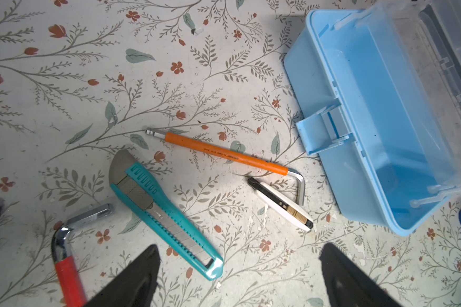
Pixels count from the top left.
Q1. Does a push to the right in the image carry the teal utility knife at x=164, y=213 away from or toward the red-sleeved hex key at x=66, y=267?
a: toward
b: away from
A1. b

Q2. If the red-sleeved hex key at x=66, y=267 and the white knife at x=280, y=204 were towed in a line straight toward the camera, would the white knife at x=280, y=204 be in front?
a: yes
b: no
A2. b

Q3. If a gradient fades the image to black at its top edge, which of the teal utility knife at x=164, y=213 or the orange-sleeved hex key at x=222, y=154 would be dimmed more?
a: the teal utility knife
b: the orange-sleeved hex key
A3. b

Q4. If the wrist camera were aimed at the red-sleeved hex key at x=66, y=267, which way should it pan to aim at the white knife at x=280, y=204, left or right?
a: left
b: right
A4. b

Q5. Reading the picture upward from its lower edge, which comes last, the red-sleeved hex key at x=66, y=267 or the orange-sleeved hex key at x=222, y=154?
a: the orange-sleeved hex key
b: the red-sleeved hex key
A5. a

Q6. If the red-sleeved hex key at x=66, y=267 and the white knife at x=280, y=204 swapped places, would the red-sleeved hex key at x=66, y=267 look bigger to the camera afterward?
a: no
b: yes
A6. a

